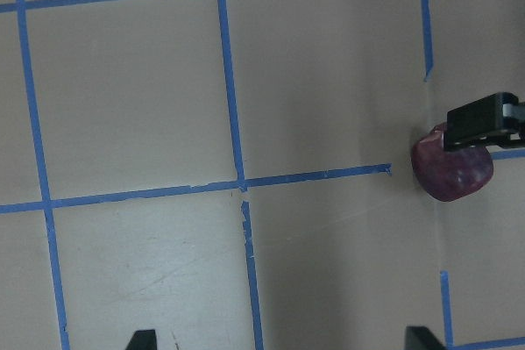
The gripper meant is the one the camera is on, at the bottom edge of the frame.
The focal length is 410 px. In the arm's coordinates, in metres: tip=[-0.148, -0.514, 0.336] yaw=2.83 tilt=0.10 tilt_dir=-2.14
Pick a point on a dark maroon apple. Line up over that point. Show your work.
Dark maroon apple: pixel (450, 175)
Where the gripper would land: (252, 233)
Offset right in the picture ≈ 0.215 m
Offset up in the picture ≈ 0.065 m
Picture right, in the arm's axes = (cos(yaw), sin(yaw)) = (cos(2.83), sin(2.83)) = (-0.952, 0.307)
Picture up, in the arm's axes = (-sin(yaw), cos(yaw)) = (-0.307, -0.952)
Move = offset right * picture right + offset up * picture up = 0.215 * (-0.952, 0.307) + 0.065 * (-0.307, -0.952) = (-0.225, 0.004) m
Target = tip + move = (-0.148, -0.514) + (-0.225, 0.004) = (-0.373, -0.510) m
Length of the move = sqrt((-0.225)^2 + 0.004^2) = 0.225 m
Lined up to begin with (within 0.02 m)? 0.225 >= 0.02, so no
